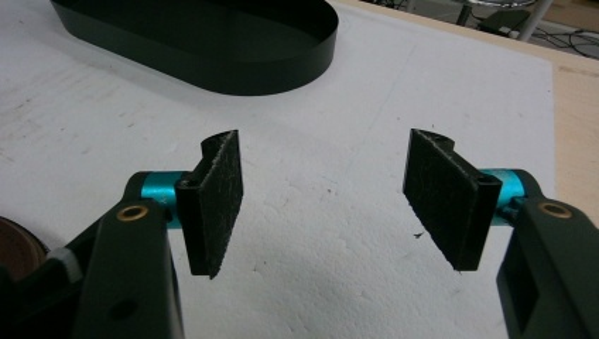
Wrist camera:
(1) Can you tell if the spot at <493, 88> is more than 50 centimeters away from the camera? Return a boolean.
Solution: false
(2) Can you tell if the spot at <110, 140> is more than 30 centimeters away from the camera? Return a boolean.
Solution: false
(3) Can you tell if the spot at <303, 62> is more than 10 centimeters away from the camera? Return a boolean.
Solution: true
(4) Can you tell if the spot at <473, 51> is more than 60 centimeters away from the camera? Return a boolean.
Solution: false
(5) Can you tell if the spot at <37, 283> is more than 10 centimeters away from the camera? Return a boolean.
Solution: false
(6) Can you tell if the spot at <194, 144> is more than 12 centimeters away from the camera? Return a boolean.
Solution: true
